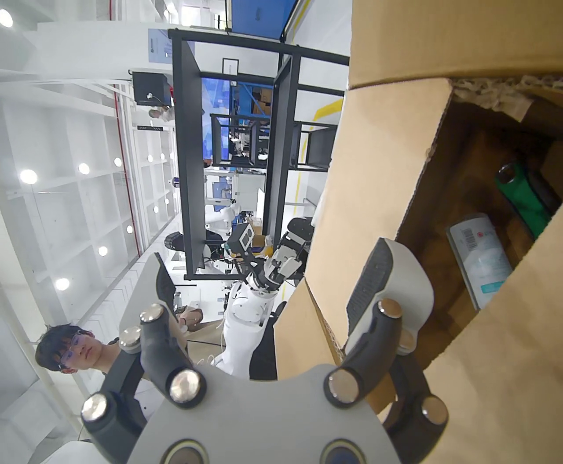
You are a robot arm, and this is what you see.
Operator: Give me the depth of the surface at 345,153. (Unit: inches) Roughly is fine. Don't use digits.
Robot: eight inches
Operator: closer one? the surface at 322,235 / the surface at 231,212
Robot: the surface at 322,235
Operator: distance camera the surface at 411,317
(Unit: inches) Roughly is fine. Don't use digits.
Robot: three inches
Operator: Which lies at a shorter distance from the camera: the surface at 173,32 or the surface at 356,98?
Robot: the surface at 356,98
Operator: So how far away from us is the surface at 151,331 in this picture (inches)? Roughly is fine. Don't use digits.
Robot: three inches
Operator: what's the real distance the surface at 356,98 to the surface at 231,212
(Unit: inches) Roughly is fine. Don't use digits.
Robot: fifty-seven inches
